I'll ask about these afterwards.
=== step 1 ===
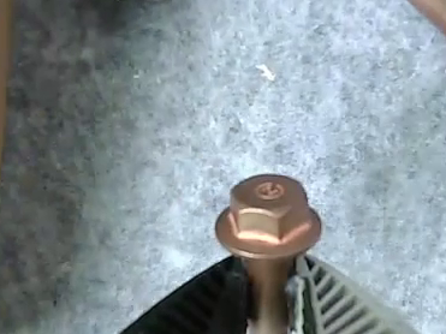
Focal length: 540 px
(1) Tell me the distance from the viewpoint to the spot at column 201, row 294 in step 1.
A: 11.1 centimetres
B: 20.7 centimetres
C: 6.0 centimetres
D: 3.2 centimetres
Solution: A
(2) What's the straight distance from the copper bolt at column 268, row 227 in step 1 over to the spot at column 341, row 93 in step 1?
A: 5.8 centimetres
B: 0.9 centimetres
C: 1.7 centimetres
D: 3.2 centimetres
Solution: A
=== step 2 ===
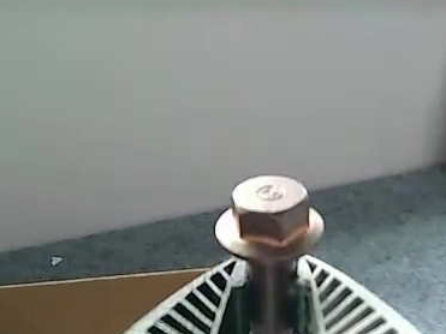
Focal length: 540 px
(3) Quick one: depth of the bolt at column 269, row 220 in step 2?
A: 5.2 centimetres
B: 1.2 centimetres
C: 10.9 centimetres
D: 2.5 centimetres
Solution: C
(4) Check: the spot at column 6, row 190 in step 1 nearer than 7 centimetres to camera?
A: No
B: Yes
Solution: A
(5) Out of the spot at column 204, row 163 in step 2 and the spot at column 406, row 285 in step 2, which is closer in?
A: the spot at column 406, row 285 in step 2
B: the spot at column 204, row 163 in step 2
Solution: A
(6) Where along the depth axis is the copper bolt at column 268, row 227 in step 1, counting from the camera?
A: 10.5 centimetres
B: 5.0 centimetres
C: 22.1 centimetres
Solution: A
